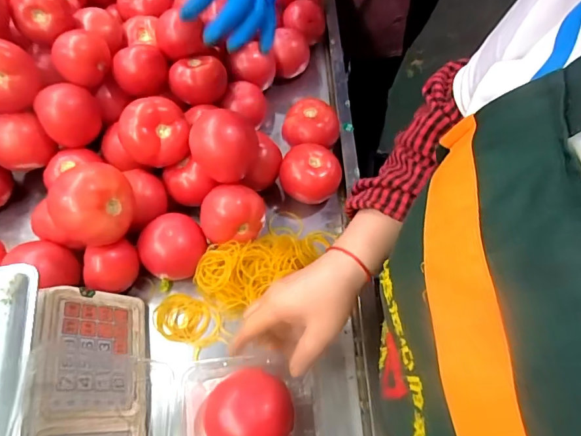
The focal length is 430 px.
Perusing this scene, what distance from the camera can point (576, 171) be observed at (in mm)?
199

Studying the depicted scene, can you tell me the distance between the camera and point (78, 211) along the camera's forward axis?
1.345 feet

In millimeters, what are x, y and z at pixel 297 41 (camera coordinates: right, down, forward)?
(11, -273, 665)

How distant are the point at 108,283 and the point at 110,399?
0.118 metres

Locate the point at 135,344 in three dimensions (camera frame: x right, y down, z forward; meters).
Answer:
(-0.162, 0.132, 0.445)

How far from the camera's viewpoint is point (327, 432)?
422mm

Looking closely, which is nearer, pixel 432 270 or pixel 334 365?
pixel 432 270

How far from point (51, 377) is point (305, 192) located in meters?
0.324

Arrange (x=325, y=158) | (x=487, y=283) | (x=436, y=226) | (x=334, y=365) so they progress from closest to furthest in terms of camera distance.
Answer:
1. (x=487, y=283)
2. (x=436, y=226)
3. (x=334, y=365)
4. (x=325, y=158)

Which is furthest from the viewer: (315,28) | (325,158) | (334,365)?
(315,28)

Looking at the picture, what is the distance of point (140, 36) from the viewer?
0.589m

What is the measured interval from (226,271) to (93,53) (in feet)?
1.006

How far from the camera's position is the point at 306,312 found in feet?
1.210

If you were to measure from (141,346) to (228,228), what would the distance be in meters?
0.154

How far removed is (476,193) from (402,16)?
800 millimetres

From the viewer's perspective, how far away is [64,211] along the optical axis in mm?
411

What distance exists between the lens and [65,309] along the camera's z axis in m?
0.411

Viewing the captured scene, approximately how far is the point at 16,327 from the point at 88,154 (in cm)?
23.3

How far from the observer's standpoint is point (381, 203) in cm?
37.8

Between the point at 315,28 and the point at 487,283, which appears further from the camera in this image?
the point at 315,28

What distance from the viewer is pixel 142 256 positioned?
18.84 inches

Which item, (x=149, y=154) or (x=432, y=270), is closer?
(x=432, y=270)

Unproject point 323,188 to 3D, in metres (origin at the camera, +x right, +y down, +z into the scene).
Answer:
(0.041, -0.036, 0.527)
